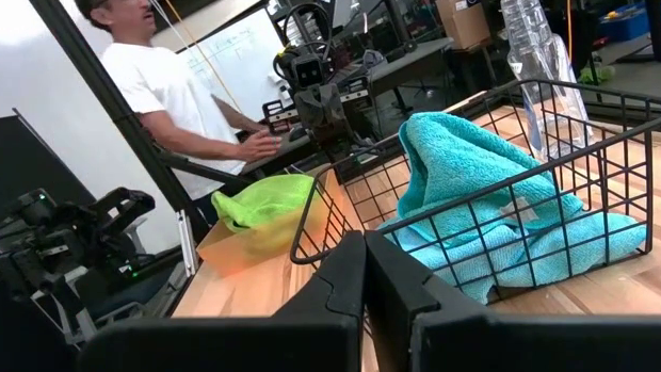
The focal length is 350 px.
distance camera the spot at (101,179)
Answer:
284.1 cm
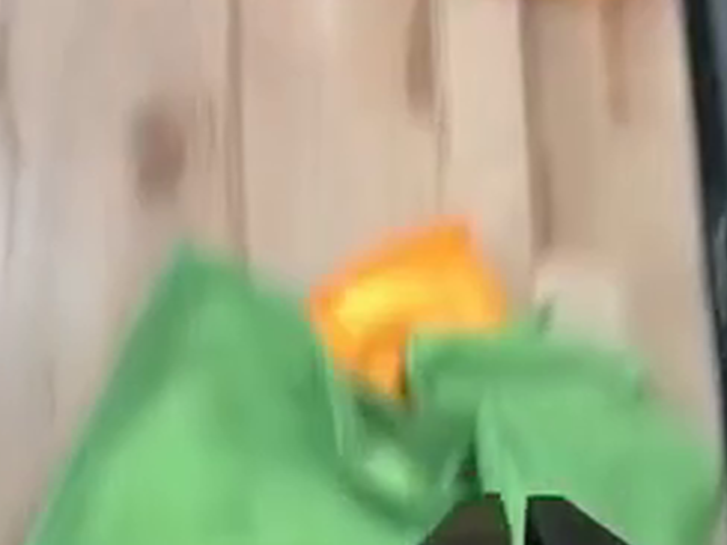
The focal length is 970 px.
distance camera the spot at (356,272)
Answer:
37.1 cm
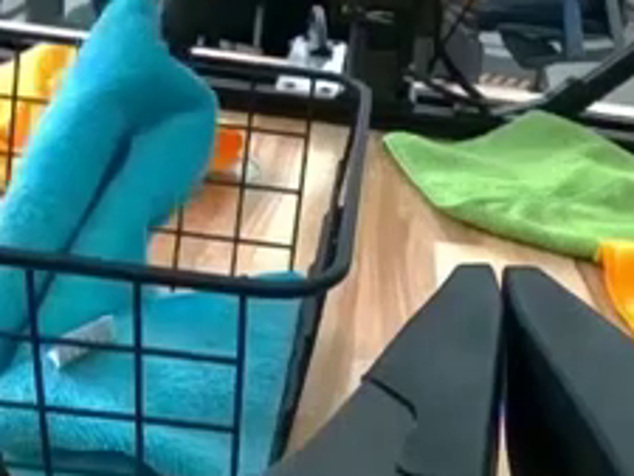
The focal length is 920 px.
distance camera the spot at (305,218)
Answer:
59.0 cm
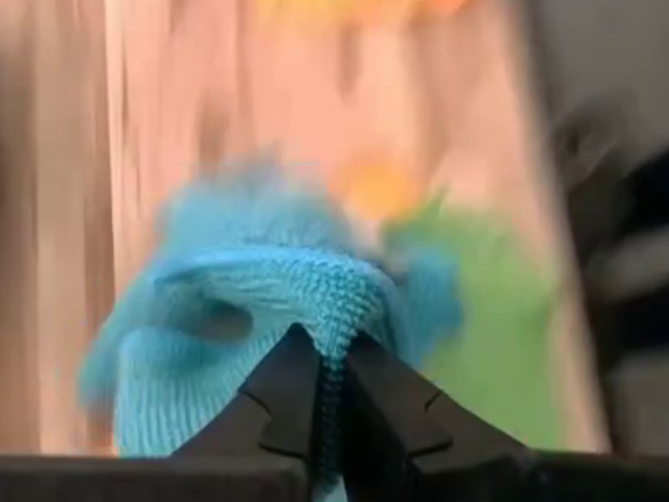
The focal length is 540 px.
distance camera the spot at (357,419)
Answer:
8.0 cm
